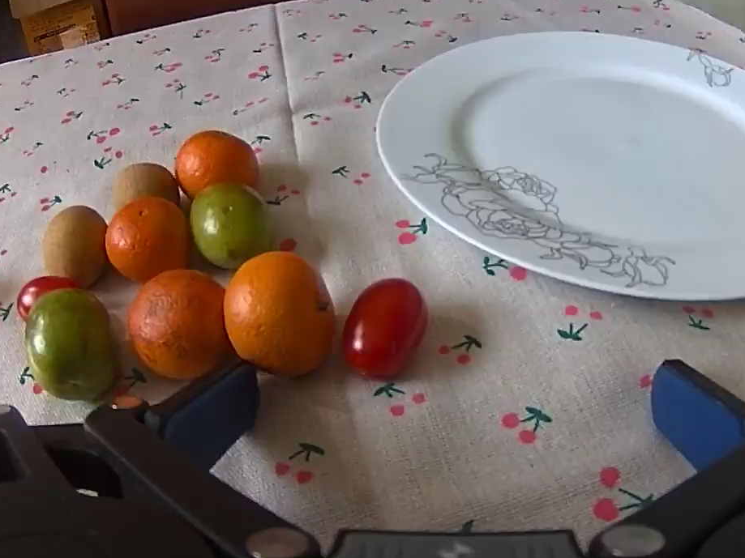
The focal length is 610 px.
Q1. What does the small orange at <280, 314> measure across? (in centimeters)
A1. 2.8 cm

